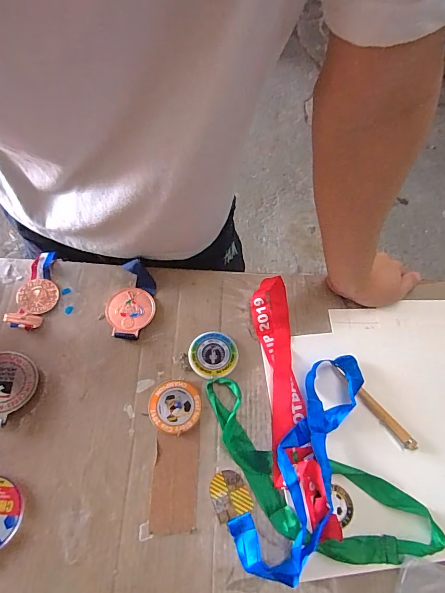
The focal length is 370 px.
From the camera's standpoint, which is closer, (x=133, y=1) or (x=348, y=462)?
(x=133, y=1)

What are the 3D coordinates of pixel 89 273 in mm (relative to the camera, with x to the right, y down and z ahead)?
(-183, -30, 511)

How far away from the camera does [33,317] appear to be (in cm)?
47.3

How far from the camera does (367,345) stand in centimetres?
47.3

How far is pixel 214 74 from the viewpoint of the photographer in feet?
0.773

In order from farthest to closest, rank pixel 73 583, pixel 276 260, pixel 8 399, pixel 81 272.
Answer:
pixel 276 260
pixel 81 272
pixel 8 399
pixel 73 583

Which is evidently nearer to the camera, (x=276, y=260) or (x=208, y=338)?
(x=208, y=338)

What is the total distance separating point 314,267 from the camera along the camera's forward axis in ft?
4.703

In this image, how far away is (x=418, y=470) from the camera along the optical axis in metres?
0.404

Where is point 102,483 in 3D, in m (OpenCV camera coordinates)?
(-0.132, 0.206, 0.397)

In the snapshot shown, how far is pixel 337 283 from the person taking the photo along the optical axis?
18.50 inches

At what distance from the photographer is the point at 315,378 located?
45.2 cm

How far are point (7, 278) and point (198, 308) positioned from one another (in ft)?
0.855

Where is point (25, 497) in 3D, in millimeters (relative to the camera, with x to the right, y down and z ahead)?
(-210, 215, 385)

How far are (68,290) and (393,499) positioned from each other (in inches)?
18.37

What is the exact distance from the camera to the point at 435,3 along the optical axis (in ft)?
0.647

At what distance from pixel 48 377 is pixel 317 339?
1.117 feet

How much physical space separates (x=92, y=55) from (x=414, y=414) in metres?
0.464

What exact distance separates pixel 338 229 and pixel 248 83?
0.615ft

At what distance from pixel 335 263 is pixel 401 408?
0.190m

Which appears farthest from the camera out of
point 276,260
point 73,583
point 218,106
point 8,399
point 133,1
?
point 276,260

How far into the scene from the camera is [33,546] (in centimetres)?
36.5

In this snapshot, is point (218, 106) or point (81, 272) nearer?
point (218, 106)
